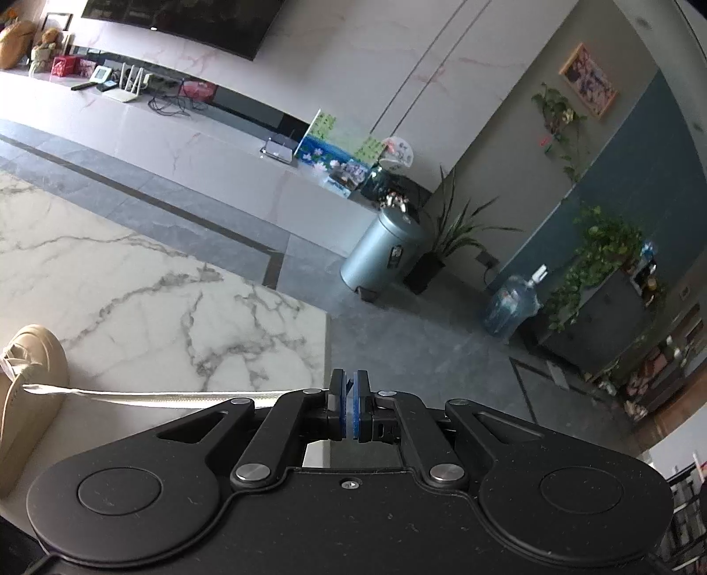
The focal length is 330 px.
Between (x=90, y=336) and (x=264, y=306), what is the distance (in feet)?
1.090

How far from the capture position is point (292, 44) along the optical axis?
1.199 metres

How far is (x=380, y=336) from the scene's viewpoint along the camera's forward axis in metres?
1.418

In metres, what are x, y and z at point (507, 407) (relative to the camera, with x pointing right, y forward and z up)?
(0.828, 1.554, -0.580)

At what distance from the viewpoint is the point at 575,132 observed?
143.9cm

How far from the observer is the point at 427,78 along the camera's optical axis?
1326mm

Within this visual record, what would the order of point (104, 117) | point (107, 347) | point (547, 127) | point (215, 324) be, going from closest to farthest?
point (107, 347), point (215, 324), point (104, 117), point (547, 127)

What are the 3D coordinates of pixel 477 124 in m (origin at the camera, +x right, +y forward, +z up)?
(0.659, 1.469, 0.902)

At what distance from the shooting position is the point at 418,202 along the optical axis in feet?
5.635

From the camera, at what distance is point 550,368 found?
7.183 feet

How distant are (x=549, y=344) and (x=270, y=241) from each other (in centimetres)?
205.5

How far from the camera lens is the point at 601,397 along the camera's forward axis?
2559 millimetres

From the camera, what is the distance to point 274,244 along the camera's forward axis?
147.0cm

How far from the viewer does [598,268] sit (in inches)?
68.96

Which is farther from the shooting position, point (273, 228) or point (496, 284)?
point (496, 284)

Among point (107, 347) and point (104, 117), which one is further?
point (104, 117)

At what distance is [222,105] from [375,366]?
58.97 inches

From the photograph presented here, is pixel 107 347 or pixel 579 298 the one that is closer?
pixel 107 347

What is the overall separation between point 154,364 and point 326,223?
126.4cm

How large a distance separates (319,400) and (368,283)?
1417 millimetres

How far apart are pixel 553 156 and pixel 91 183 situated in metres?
2.424

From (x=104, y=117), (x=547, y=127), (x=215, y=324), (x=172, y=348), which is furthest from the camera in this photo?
(x=547, y=127)

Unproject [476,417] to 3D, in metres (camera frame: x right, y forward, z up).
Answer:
(0.036, 0.086, -0.034)
